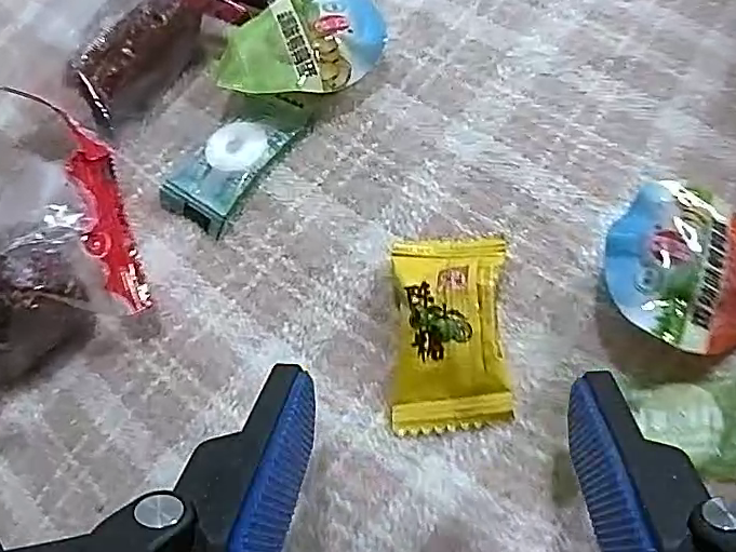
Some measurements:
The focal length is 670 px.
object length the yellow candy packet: 4 cm
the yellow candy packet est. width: 2 cm
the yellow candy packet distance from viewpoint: 14 cm
